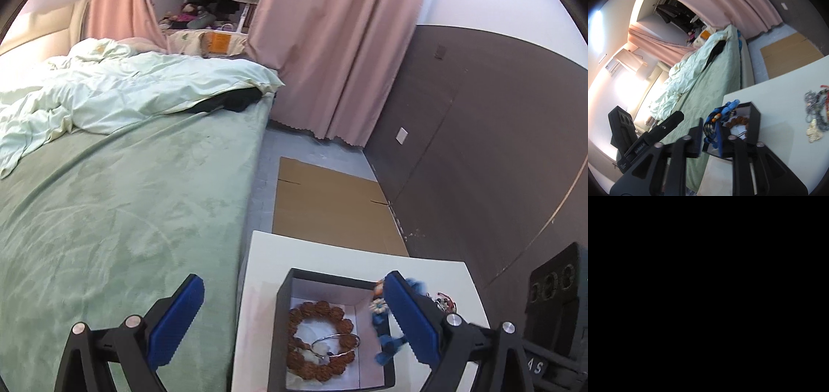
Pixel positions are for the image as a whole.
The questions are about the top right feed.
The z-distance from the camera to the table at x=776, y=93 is 0.182 m.
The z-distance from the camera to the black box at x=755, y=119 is 0.162 m.
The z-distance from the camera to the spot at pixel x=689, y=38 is 2.158 m.
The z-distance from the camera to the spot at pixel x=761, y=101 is 0.211 m.
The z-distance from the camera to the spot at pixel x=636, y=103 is 1.664 m.
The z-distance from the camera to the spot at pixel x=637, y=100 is 1.678 m.
